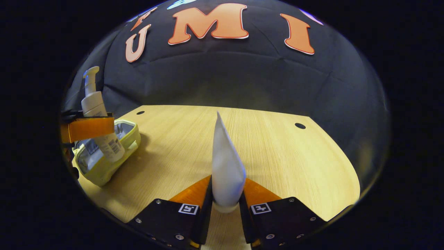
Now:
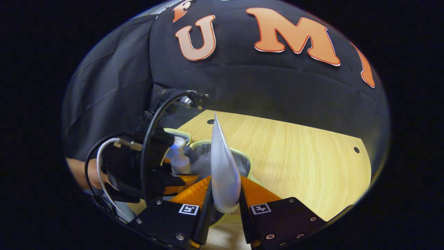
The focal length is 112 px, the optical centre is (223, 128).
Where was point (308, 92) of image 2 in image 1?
[216, 69]
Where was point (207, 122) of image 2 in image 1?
[137, 114]
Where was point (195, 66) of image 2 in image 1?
[131, 66]
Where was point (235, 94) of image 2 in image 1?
[157, 85]
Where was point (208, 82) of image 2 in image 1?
[139, 78]
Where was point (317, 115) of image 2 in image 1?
[234, 91]
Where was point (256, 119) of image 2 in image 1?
[176, 106]
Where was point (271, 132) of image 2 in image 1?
[183, 113]
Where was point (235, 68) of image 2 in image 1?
[155, 63]
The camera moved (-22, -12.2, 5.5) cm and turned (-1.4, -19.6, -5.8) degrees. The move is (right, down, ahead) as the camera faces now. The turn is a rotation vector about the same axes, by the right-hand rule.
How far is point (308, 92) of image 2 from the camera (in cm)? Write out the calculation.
Same point in image 1: (216, 69)
Lens distortion: too large to triangulate
Depth ≈ 35.4 cm
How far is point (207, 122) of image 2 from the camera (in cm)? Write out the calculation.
Same point in image 1: (137, 114)
Lens distortion: too large to triangulate
Depth ≈ 62.3 cm
